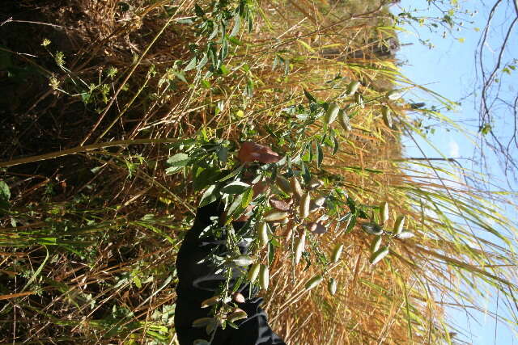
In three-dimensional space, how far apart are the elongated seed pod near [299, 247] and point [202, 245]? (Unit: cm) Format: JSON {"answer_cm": 18.9}
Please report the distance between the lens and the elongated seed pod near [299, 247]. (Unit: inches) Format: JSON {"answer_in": 30.3}
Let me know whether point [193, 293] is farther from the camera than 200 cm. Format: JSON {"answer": false}
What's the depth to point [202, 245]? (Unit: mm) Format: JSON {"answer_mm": 917}
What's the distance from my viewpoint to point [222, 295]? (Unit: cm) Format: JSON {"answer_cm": 83.4}
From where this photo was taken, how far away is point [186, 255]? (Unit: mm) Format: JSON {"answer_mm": 938}
